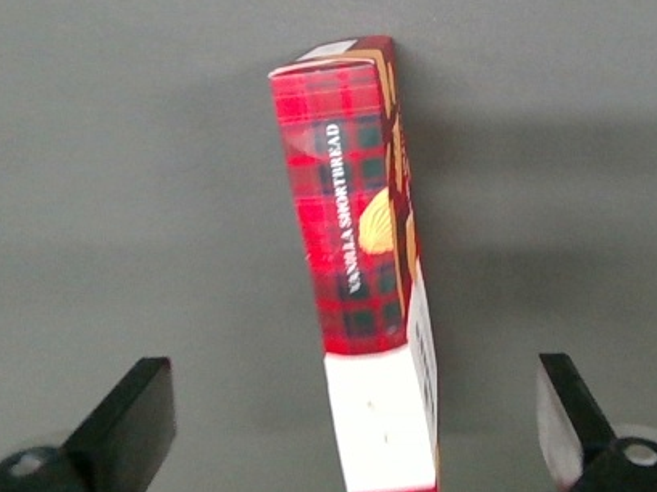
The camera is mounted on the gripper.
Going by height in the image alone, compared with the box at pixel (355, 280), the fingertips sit lower.
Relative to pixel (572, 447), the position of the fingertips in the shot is higher.
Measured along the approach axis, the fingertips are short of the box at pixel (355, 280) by 8.1 cm.
